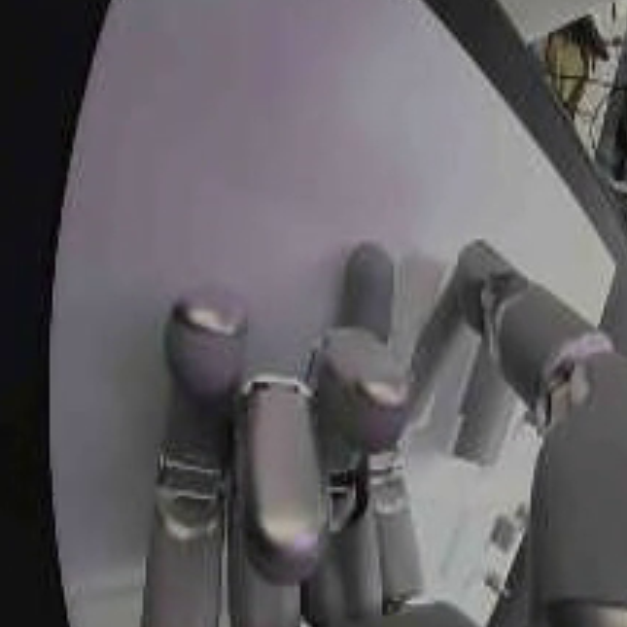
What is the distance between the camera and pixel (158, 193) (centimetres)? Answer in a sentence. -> The depth of pixel (158, 193) is 9.4 cm.
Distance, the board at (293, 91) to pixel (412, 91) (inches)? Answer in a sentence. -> The actual distance between the board at (293, 91) and pixel (412, 91) is close to 1.8 in.
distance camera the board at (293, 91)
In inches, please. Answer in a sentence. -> Seen from the camera, the board at (293, 91) lies at a depth of 4.1 in.
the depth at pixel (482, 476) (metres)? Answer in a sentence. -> Along the camera's viewing axis, pixel (482, 476) is 0.225 m out.
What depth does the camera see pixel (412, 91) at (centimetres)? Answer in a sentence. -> In camera coordinates, pixel (412, 91) has a depth of 12.5 cm.
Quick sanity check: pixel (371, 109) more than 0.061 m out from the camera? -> yes
